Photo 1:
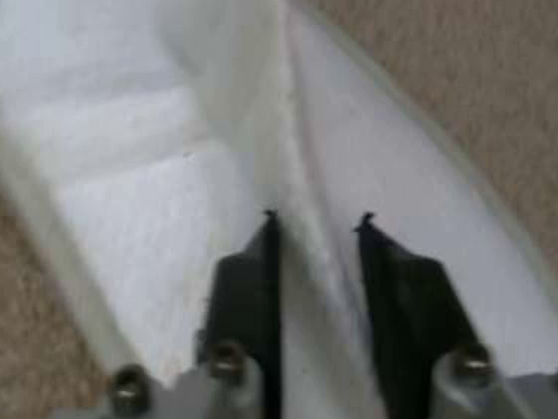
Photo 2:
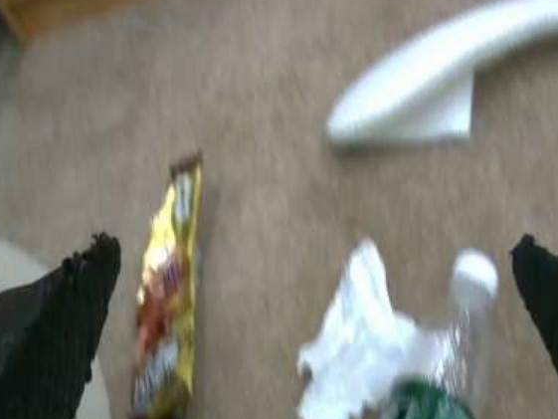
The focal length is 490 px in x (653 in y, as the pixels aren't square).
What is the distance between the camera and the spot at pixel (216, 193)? 505 millimeters
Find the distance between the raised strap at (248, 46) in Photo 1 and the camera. 152 millimeters
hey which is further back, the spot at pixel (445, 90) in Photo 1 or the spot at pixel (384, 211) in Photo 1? The spot at pixel (445, 90) in Photo 1
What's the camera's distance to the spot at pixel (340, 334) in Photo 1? 127 millimeters
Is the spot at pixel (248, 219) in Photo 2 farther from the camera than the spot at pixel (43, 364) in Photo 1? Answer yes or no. Yes
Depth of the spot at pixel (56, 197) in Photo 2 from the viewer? 578 millimeters
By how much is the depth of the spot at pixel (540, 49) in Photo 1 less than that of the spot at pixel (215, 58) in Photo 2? 412 millimeters
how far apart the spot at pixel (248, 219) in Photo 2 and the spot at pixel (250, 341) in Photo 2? 101 millimeters
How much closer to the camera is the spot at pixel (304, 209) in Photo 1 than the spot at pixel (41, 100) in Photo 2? 546 millimeters
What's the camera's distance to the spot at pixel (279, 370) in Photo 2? 391 millimeters
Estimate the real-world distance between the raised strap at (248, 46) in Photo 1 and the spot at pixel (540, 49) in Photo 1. 123 millimeters
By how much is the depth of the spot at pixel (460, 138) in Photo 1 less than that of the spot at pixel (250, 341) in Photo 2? 237 millimeters
